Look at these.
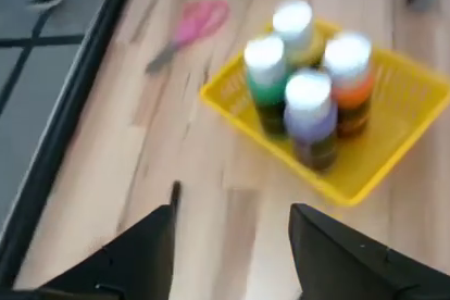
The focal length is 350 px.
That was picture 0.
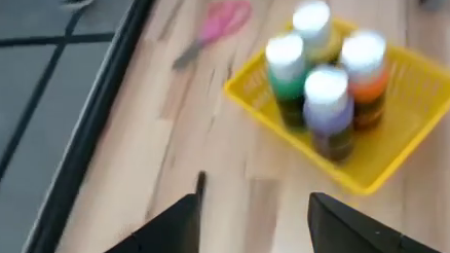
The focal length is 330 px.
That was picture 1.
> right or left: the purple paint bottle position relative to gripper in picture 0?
Right.
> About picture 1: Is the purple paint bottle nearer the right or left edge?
Right.
